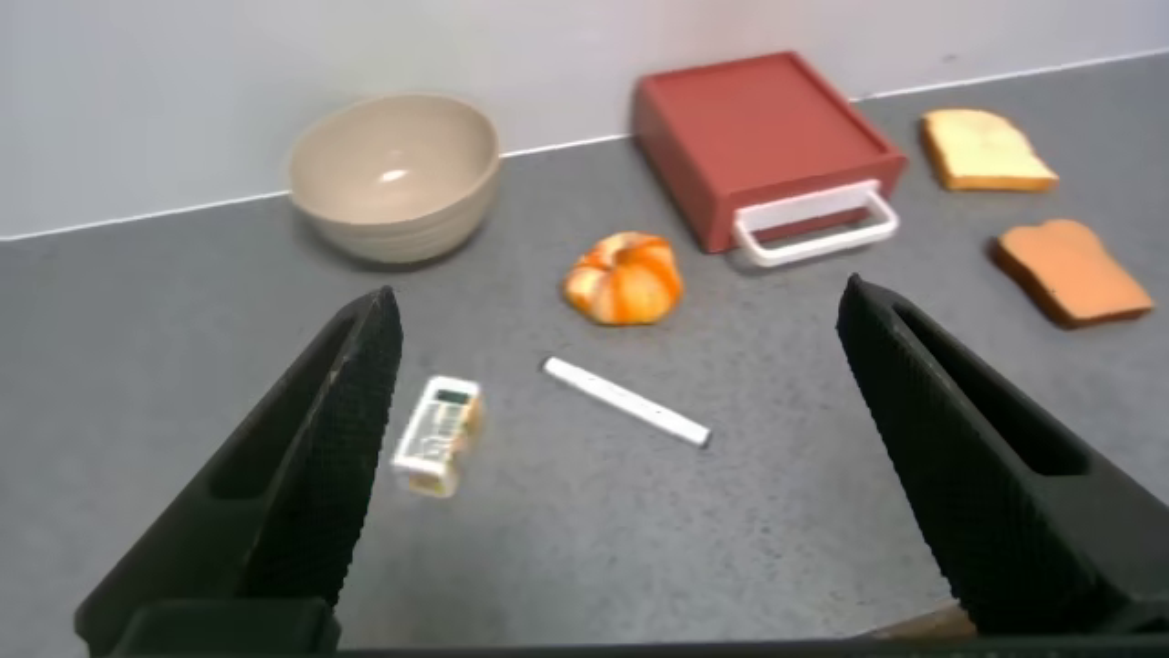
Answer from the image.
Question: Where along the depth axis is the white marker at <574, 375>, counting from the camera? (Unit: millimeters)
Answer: 487

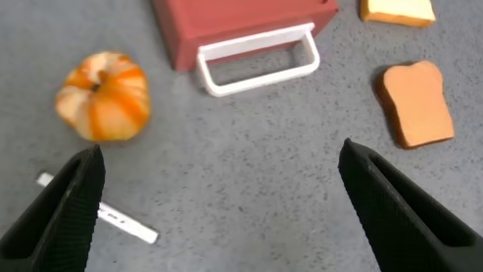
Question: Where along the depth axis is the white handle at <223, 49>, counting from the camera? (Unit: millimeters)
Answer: 365

